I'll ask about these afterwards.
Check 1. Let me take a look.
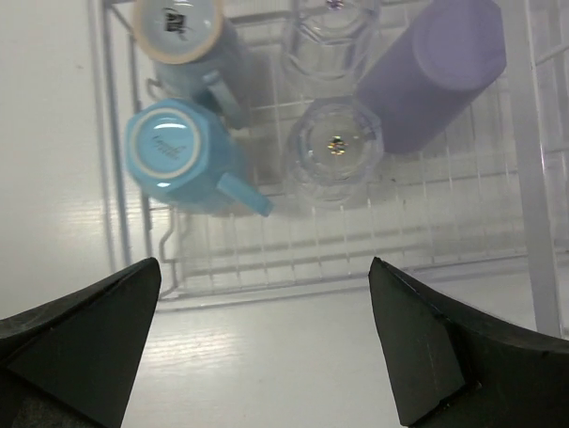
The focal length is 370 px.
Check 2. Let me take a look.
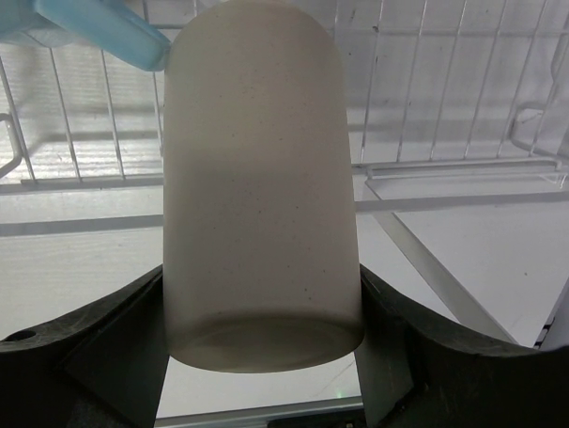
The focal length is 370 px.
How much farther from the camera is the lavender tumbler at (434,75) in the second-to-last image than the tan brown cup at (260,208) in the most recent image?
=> 11.8 cm
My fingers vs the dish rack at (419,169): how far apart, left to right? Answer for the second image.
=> right by 10.5 cm
